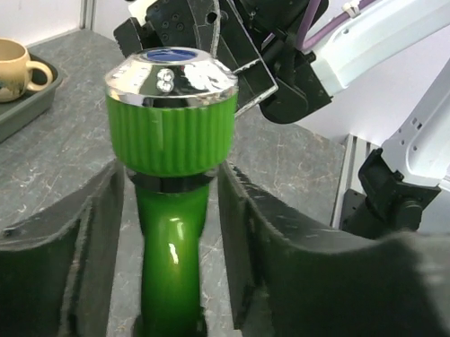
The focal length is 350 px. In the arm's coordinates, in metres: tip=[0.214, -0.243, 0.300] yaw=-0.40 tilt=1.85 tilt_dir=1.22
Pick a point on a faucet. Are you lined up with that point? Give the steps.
Faucet: at (172, 140)
Where the gripper would land if lowered straight down: below the image
Error right in the image ≈ -0.007 m
Error up in the image ≈ -0.042 m (as if seen from straight overhead; perspective puts the point's pixel above the landing spot)
Image right, in the arm's axes = (cos(yaw), sin(yaw)) = (cos(-0.40), sin(-0.40)) = (0.921, -0.389)
Image up, in the arm's axes = (-sin(yaw), cos(yaw)) = (0.389, 0.921)
Move = error right * image right + error up * image up = -0.007 * (0.921, -0.389) + (-0.042) * (0.389, 0.921) = (-0.023, -0.036) m
Target = tip + move = (0.214, -0.243) + (-0.023, -0.036) = (0.191, -0.279) m
Distance to move = sqrt((-0.023)^2 + (-0.036)^2) = 0.043 m
Lined up (within 0.02 m)? 0.043 >= 0.02, so no
